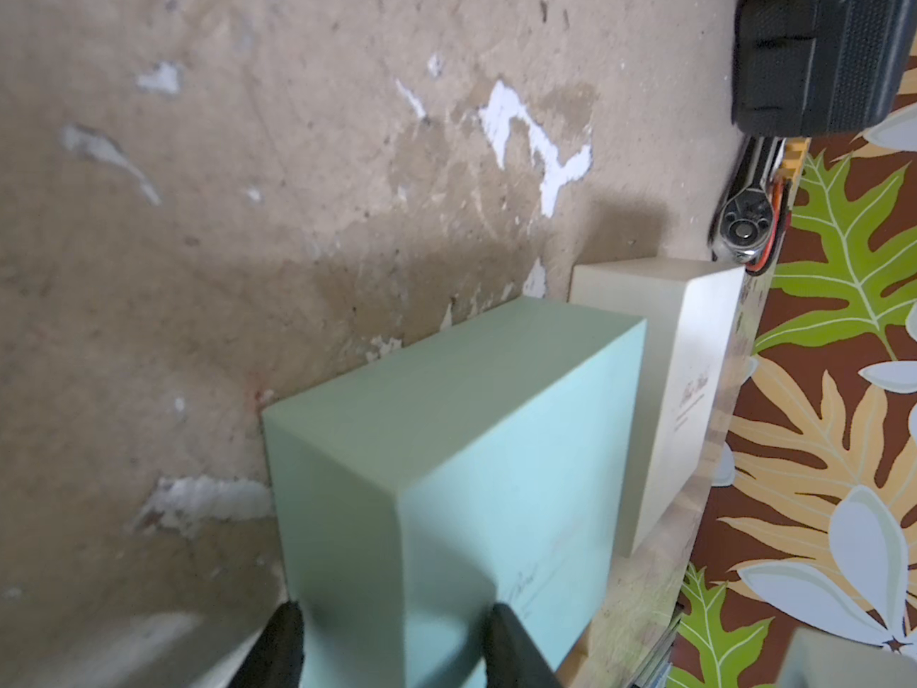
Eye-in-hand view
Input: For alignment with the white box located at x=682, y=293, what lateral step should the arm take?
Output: 86 mm right
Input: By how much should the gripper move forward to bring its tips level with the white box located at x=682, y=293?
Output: 74 mm
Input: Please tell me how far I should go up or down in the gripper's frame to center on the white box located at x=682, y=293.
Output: 42 mm up
